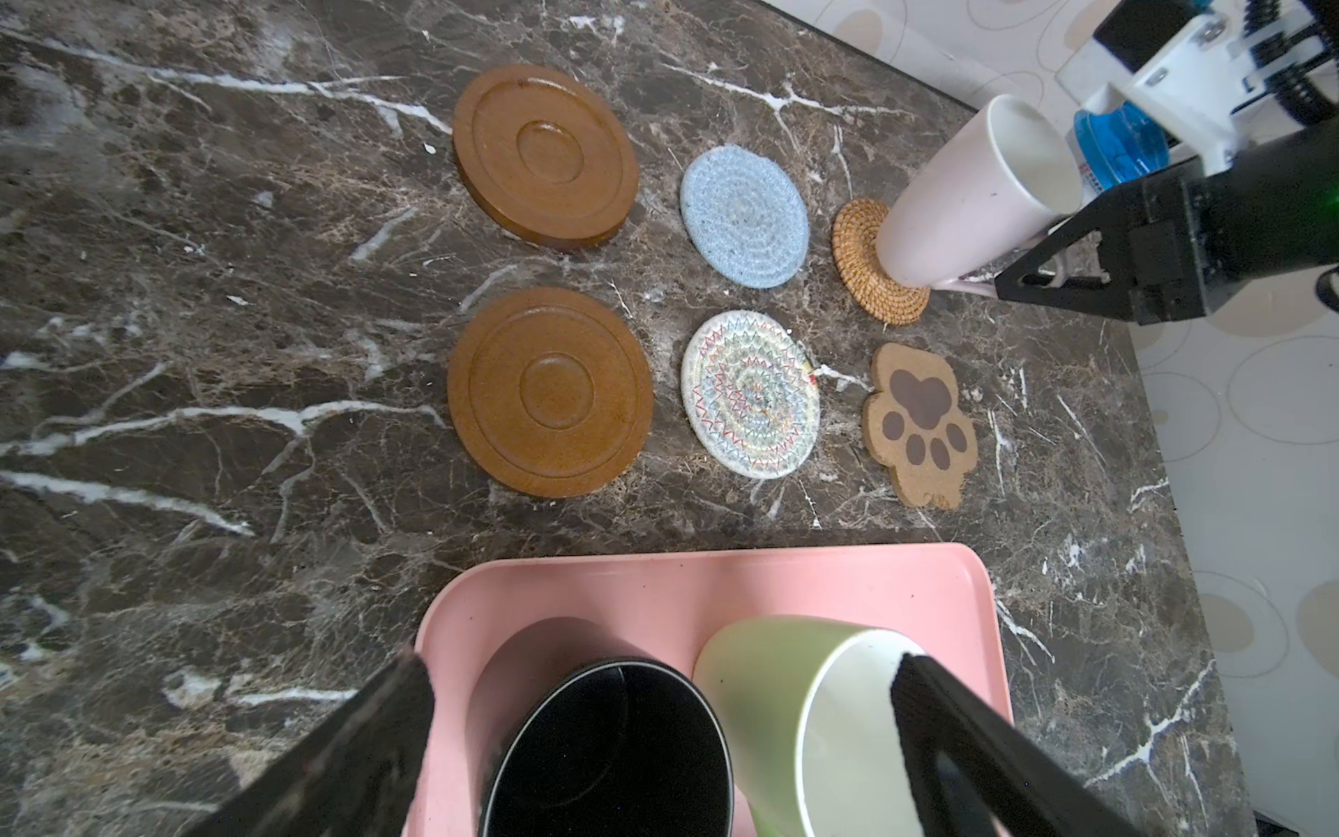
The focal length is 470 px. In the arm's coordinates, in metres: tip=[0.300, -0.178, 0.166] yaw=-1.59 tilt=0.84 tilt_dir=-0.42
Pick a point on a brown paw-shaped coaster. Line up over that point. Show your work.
Brown paw-shaped coaster: pixel (918, 428)
Where the gripper would land: (536, 616)
Gap right in the image: about 0.282 m
Gap up in the image: about 0.118 m
Image right, in the arm's axes = (cos(yaw), sin(yaw)) = (cos(-1.59), sin(-1.59)) = (-0.019, -1.000)
Image up, in the arm's axes = (-sin(yaw), cos(yaw)) = (1.000, -0.019)
Move = gap right * image right + gap up * image up = 0.282 * (-0.019, -1.000) + 0.118 * (1.000, -0.019) = (0.113, -0.284) m
Target = tip + move = (0.300, -0.178) + (0.113, -0.284) = (0.413, -0.462) m
Distance to move = sqrt(0.113^2 + (-0.284)^2) = 0.306 m
Lined up already (within 0.02 m)? 0.306 >= 0.02, so no
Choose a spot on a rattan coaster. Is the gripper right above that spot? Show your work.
Rattan coaster: pixel (890, 300)
Where the gripper would land: (536, 616)
Gap right in the image: about 0.267 m
Gap up in the image: about 0.217 m
Image right, in the arm's axes = (cos(yaw), sin(yaw)) = (cos(-1.59), sin(-1.59)) = (-0.019, -1.000)
Image up, in the arm's axes = (-sin(yaw), cos(yaw)) = (1.000, -0.019)
Move = gap right * image right + gap up * image up = 0.267 * (-0.019, -1.000) + 0.217 * (1.000, -0.019) = (0.212, -0.271) m
Target = tip + move = (0.300, -0.178) + (0.212, -0.271) = (0.512, -0.449) m
Distance to move = sqrt(0.212^2 + (-0.271)^2) = 0.344 m
Lined up (within 0.02 m)? 0.344 >= 0.02, so no
